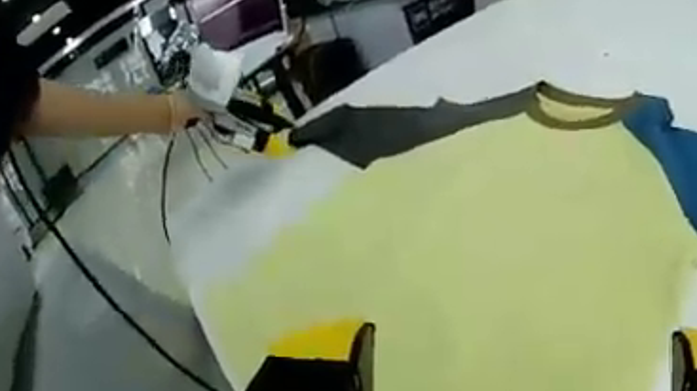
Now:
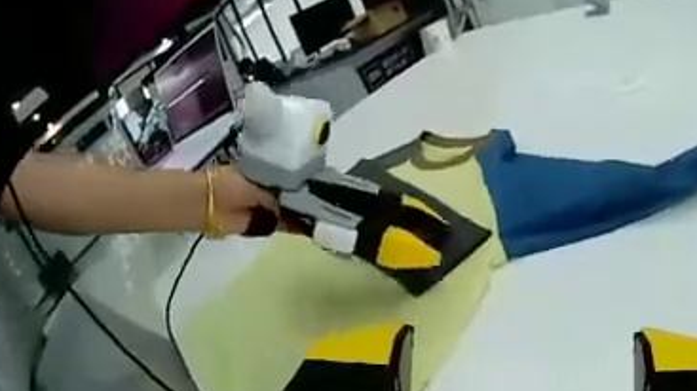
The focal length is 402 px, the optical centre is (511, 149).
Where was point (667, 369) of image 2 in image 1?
on the gripper
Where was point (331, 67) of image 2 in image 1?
[373, 3]
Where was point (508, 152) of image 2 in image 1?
[666, 124]
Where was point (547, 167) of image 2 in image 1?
out of view
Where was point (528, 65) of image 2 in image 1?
[639, 28]
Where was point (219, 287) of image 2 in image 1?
[257, 244]
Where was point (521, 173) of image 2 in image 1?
[689, 151]
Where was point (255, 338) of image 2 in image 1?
hidden
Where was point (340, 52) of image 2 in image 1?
out of view
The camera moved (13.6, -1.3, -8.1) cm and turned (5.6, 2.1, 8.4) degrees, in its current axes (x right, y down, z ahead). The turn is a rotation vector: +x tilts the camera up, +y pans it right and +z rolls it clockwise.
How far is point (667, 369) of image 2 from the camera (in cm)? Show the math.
Same point in image 1: it moves with the camera, so can't triangulate
Depth: about 8.0 cm
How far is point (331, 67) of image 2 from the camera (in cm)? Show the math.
Same point in image 1: (373, 3)
Lens distortion: too large to triangulate
Depth: about 235.1 cm
